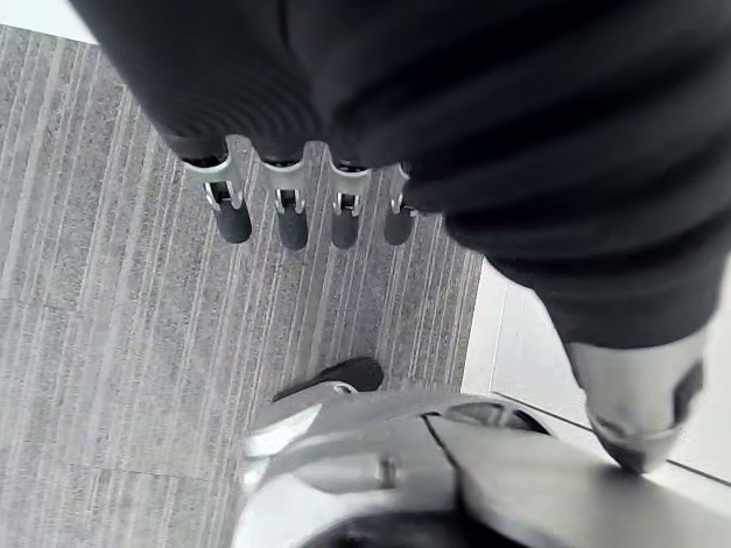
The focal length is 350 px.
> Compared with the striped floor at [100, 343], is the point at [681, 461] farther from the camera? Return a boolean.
False
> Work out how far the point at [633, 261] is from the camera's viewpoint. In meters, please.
About 0.064 m from the camera.
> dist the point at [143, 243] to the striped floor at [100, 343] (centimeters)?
About 16.0 cm, straight-line.
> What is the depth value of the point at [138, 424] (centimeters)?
Looks like 53.2 cm.
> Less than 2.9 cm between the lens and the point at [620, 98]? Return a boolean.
False
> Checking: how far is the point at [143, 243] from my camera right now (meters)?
0.555 m or so.
